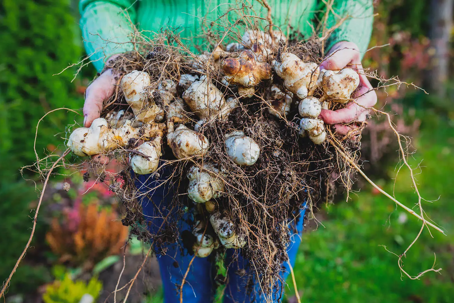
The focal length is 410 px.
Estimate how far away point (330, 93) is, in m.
0.546
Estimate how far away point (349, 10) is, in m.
0.664
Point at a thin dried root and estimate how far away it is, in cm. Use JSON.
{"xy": [381, 190], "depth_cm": 55.0}
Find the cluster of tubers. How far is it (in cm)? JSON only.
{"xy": [208, 110], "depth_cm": 53.5}
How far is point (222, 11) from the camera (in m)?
0.631
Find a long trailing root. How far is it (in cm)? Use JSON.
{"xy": [393, 198], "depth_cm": 55.7}
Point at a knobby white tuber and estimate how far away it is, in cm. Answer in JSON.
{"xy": [110, 137], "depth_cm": 54.4}
